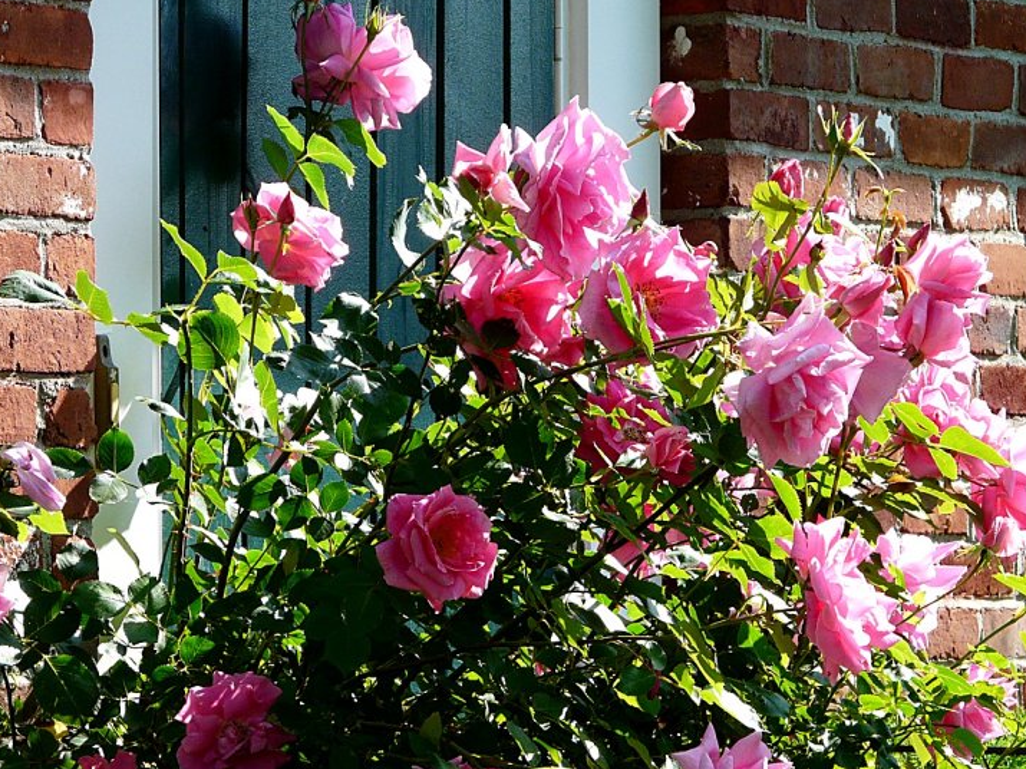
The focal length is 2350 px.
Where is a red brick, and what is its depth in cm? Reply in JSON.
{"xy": [711, 53], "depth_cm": 258.1}
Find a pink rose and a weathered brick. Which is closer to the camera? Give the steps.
Pink rose: at (574, 190), depth ≈ 176.0 cm
Weathered brick: at (709, 180), depth ≈ 256.9 cm
Depths: 176.0 < 256.9
Closer: pink rose
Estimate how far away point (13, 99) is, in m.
2.222
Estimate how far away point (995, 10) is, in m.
2.765
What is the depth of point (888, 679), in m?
1.983
